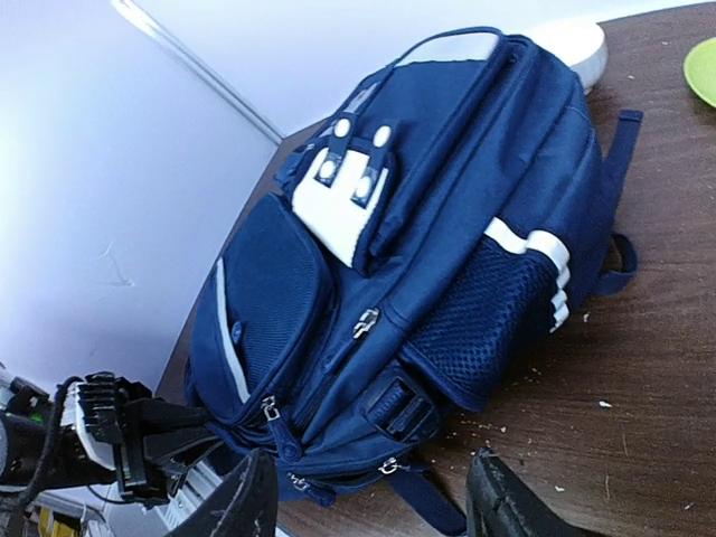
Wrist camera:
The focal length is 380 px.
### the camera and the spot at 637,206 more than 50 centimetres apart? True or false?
false

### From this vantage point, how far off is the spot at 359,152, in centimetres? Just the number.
24.2

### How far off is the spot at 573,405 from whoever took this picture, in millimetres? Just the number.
225

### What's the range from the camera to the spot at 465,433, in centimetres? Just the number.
26.6

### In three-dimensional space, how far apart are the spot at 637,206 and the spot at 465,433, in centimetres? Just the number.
23.6

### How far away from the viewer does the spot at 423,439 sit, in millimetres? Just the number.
192

